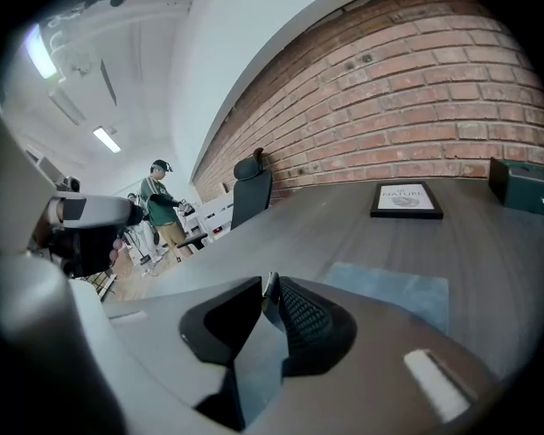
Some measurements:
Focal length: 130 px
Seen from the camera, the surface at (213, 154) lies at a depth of 1449 millimeters.
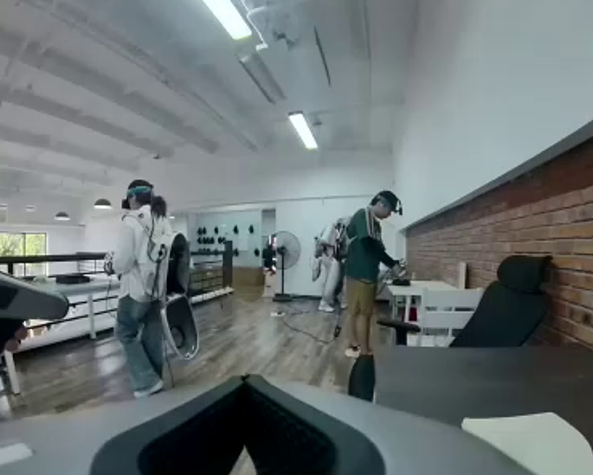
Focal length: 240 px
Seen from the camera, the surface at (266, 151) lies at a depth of 5259 millimeters.
